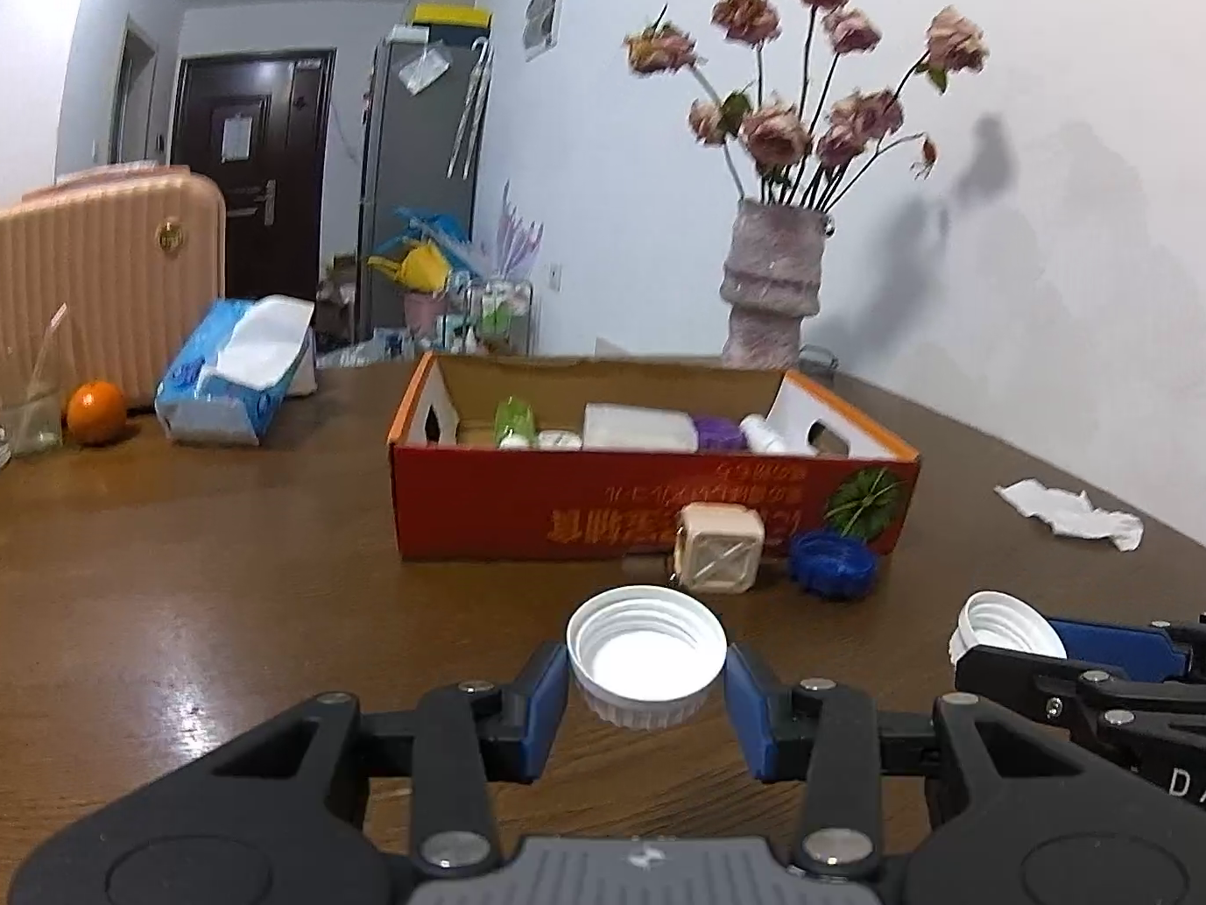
1. To get to the blue cap located at 829,567, must the orange cardboard box located at 469,499 move right or left in the picture?
right
2. To get the orange cardboard box located at 469,499 to the tissue pack located at 250,353, which way does it have to go in the frame: down or up?
up
3. So the gripper opens to 3 centimeters. Is the blue cap located at 829,567 too wide for it? Reply YES or NO.
YES
4. To reach the orange cardboard box located at 469,499, does the beige cube located at 718,539 need to go left or right, judging by the image?
left
5. For a robot that picked up the tissue pack located at 250,353, which way would it carry it to reach the beige cube located at 718,539, left or right in the frame?
right
6. Is the beige cube located at 718,539 more than 3 centimeters wide? Reply YES or NO.
YES
